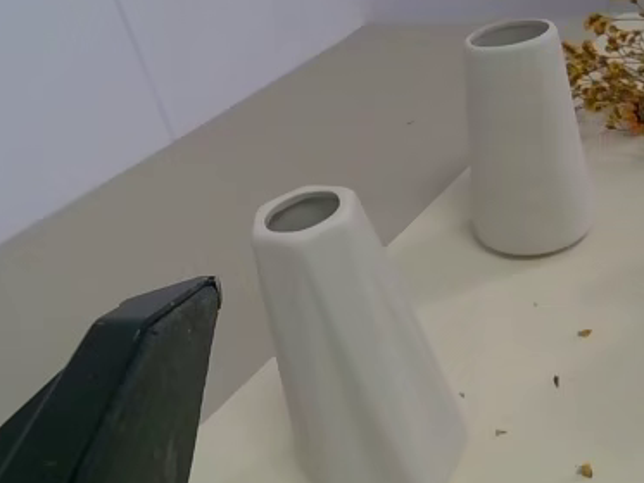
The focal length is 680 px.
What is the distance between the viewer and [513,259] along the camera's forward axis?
44.7cm

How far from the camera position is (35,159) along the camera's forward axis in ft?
2.364

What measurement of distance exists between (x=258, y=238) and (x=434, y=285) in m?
0.219

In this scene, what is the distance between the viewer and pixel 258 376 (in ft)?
1.369

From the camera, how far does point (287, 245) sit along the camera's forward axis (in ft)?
0.831

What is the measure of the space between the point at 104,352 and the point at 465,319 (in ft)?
1.167

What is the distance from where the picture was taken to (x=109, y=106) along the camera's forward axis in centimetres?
77.1

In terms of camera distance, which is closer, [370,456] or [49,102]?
[370,456]

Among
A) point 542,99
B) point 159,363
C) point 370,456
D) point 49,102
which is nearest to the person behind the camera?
point 159,363

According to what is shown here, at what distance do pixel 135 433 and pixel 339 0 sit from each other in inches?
39.18

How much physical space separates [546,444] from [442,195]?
263 mm

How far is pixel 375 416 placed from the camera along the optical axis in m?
0.287

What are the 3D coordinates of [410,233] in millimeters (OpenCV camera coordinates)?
(66, -6, 510)

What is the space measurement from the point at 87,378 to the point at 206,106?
2.698 feet

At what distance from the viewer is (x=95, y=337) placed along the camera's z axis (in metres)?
0.079

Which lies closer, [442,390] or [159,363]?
[159,363]

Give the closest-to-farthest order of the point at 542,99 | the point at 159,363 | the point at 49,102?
1. the point at 159,363
2. the point at 542,99
3. the point at 49,102

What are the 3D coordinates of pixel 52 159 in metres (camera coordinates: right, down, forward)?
(-0.281, -0.086, 0.734)

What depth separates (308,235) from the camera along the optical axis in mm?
255

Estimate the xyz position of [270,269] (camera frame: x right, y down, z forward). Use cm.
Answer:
(-1.9, 1.1, 25.8)

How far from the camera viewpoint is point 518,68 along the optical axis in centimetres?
38.2

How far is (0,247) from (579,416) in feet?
1.898

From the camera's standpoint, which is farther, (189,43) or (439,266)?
(189,43)
